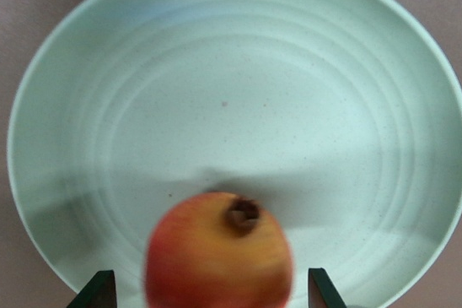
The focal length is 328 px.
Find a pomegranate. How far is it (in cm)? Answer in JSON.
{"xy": [218, 273], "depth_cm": 14.8}
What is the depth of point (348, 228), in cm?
20.3
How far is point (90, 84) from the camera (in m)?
0.162
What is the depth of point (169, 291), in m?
0.148
